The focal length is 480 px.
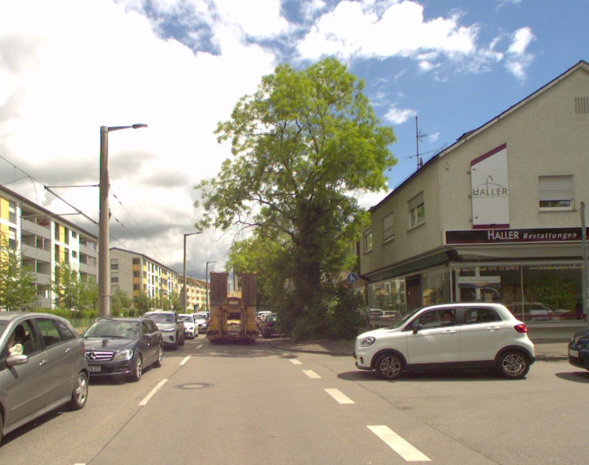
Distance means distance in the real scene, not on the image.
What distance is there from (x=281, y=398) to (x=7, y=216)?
153 feet

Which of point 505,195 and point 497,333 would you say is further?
point 505,195

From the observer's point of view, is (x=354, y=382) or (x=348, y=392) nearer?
(x=348, y=392)

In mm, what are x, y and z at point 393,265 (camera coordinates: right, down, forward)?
(4486, 1643, 23393)

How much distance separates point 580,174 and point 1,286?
121 feet

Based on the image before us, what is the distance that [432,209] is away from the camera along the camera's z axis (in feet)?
60.5

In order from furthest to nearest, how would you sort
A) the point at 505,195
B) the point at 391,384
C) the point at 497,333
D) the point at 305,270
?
the point at 305,270 → the point at 505,195 → the point at 497,333 → the point at 391,384

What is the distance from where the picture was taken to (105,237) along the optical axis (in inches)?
786

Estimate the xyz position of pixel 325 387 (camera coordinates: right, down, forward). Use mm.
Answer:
(570, 3011, 9180)

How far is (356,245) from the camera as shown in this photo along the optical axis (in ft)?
95.9

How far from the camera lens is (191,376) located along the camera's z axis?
11030 millimetres

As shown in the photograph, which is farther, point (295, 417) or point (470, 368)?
point (470, 368)

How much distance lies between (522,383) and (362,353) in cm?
300

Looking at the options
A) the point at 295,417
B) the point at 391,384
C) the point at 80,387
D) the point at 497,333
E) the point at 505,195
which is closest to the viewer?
the point at 295,417

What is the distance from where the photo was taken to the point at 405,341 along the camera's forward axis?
1024cm

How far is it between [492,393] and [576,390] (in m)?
1.48

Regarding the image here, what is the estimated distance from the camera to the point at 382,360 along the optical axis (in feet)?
33.6

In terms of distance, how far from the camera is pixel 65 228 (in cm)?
5990

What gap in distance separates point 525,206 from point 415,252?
13.2 ft

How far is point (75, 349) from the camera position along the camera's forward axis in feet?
23.2

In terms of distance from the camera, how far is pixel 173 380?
1034cm

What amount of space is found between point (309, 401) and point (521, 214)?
43.0ft

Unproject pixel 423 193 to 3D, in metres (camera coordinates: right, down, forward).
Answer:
(4.72, -1.32, 19.36)
